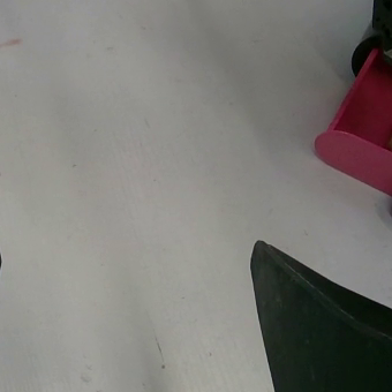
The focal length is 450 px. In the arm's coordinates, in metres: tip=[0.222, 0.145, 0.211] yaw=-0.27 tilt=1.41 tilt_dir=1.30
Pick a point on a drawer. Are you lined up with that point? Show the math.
Drawer: pixel (373, 152)
Going straight down, the gripper lands at: (131, 365)
Error right in the image ≈ 0.187 m
Error up in the image ≈ 0.151 m
Image right, in the arm's axes = (cos(yaw), sin(yaw)) = (cos(-0.27), sin(-0.27)) = (0.964, -0.267)
Image up, in the arm's axes = (-sin(yaw), cos(yaw)) = (0.267, 0.964)
Move = error right × image right + error up × image up = 0.187 × (0.964, -0.267) + 0.151 × (0.267, 0.964) = (0.221, 0.096) m
Target = tip + move = (0.222, 0.145) + (0.221, 0.096) = (0.443, 0.241) m
Length of the move = √(0.221² + 0.096²) = 0.241 m
Lined up (within 0.02 m)? 0.241 ≥ 0.02, so no
